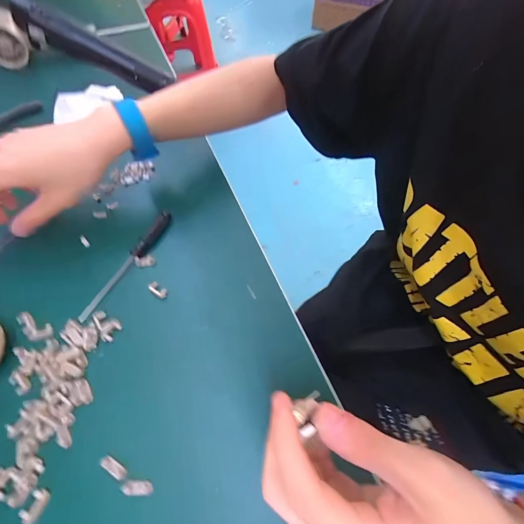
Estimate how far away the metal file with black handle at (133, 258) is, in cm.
28.9
